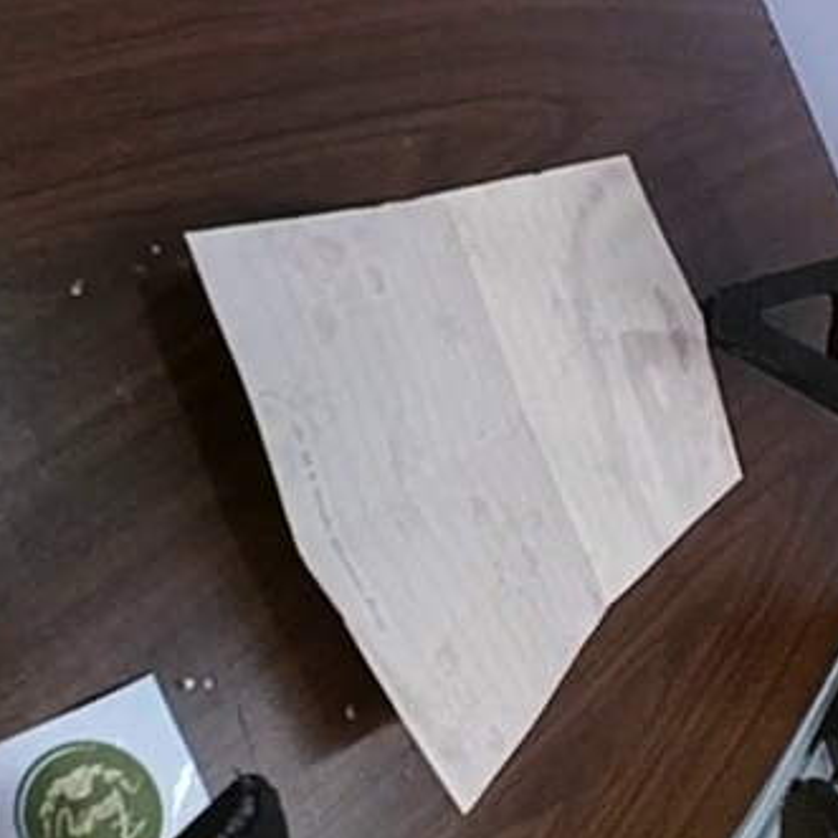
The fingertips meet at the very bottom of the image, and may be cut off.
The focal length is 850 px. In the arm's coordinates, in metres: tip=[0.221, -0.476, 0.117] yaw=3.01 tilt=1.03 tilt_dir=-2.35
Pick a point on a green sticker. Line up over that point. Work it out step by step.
Green sticker: at (87, 801)
Spot straight below the gripper: (184, 736)
Offset right in the picture: about -0.022 m
Offset up in the picture: about -0.015 m
Picture right, in the arm's axes = (cos(yaw), sin(yaw)) = (cos(3.01), sin(3.01)) = (-0.991, 0.131)
Picture up, in the arm's axes = (-sin(yaw), cos(yaw)) = (-0.131, -0.991)
Move = offset right * picture right + offset up * picture up = -0.022 * (-0.991, 0.131) + (-0.015) * (-0.131, -0.991) = (0.024, 0.012) m
New position = tip + move = (0.221, -0.476) + (0.024, 0.012) = (0.245, -0.464) m
Distance to move = sqrt(0.024^2 + 0.012^2) = 0.027 m
Lined up before the move (within 0.02 m)? 0.027 >= 0.02, so no
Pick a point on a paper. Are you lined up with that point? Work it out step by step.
Paper: at (477, 370)
Spot straight below the gripper: (184, 736)
Offset right in the picture: about 0.075 m
Offset up in the picture: about 0.102 m
Picture right, in the arm's axes = (cos(yaw), sin(yaw)) = (cos(3.01), sin(3.01)) = (-0.991, 0.131)
Picture up, in the arm's axes = (-sin(yaw), cos(yaw)) = (-0.131, -0.991)
Move = offset right * picture right + offset up * picture up = 0.075 * (-0.991, 0.131) + 0.102 * (-0.131, -0.991) = (-0.088, -0.091) m
New position = tip + move = (0.221, -0.476) + (-0.088, -0.091) = (0.133, -0.567) m
Distance to move = sqrt((-0.088)^2 + (-0.091)^2) = 0.127 m
Lined up (within 0.02 m)? 0.127 >= 0.02, so no
